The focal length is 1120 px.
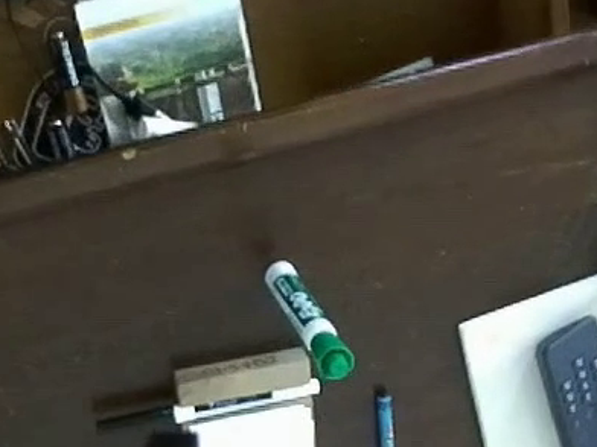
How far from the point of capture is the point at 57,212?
1.999 feet

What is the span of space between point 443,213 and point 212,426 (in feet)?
0.614

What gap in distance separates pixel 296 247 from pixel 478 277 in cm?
12.0

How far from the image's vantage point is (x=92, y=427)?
0.659 m

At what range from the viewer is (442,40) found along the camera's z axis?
0.743 m

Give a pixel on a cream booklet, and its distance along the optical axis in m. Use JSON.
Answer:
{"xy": [507, 400], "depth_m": 0.723}

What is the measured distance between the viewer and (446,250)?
0.680 m

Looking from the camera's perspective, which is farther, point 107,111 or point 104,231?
point 107,111

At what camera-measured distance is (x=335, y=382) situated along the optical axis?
0.692 m

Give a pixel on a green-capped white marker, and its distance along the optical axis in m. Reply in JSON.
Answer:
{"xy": [308, 321], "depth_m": 0.585}

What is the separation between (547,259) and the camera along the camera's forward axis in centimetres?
69.9

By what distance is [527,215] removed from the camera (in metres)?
0.685

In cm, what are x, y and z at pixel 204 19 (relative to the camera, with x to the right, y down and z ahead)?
(-5.7, -12.3, 69.3)

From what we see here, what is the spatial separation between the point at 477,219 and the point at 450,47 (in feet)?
0.432

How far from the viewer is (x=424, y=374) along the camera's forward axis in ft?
2.316

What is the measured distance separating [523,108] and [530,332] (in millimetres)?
145

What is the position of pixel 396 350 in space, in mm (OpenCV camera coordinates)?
(61, 80, 695)

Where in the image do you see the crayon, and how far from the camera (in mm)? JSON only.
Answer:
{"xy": [384, 440], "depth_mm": 711}

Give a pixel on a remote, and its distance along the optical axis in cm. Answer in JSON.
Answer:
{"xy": [587, 423], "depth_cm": 71.1}

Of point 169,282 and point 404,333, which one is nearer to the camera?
point 169,282

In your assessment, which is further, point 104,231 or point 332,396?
point 332,396
